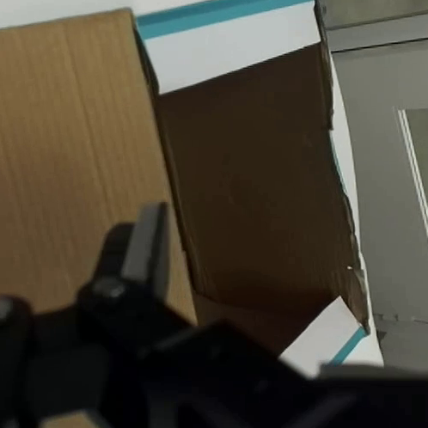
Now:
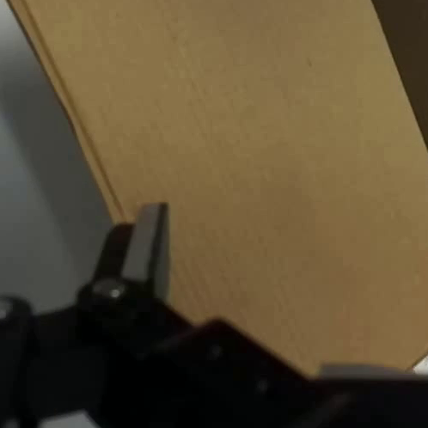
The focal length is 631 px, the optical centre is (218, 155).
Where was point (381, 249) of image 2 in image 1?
out of view
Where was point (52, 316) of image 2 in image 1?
on the gripper
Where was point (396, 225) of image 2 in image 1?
hidden
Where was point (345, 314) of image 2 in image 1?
out of view
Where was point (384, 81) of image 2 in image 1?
hidden
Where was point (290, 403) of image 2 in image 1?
on the gripper
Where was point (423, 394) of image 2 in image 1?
on the gripper
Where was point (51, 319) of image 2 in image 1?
on the gripper
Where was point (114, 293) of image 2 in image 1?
on the gripper
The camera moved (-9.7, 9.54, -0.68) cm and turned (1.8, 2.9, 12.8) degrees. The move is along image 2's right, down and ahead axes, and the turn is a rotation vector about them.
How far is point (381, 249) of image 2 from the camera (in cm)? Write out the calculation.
Match in image 1: out of view, so can't triangulate
Estimated depth: about 26.7 cm
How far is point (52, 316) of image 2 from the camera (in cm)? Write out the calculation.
Match in image 1: it moves with the camera, so can't triangulate
Estimated depth: about 11.8 cm
